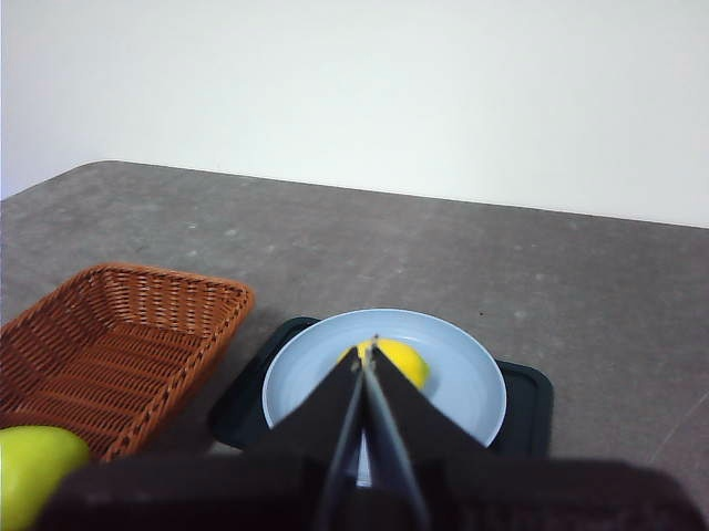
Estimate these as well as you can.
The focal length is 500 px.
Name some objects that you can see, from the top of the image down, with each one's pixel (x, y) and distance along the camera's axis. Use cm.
- brown wicker basket: [115, 350]; 48.5 cm
- light blue plate: [465, 384]; 43.1 cm
- black tray: [237, 419]; 41.5 cm
- green apple: [34, 460]; 30.2 cm

